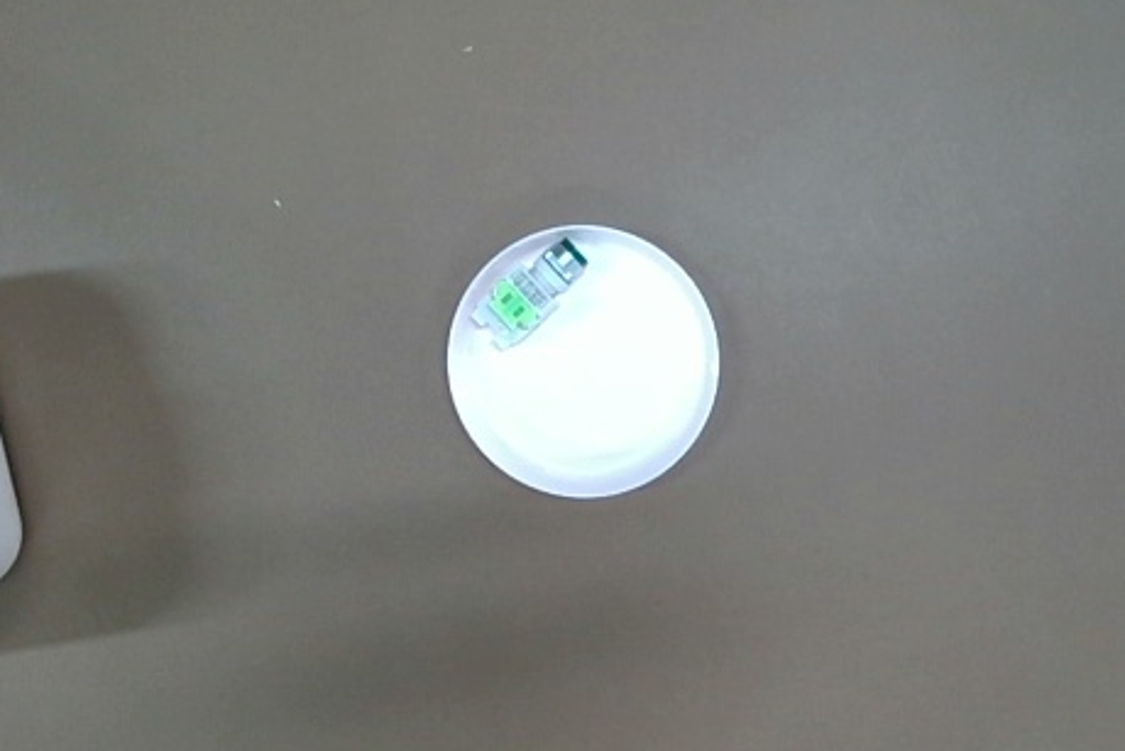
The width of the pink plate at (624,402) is 18.8 centimeters.
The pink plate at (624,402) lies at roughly 66.2 centimeters from the camera.
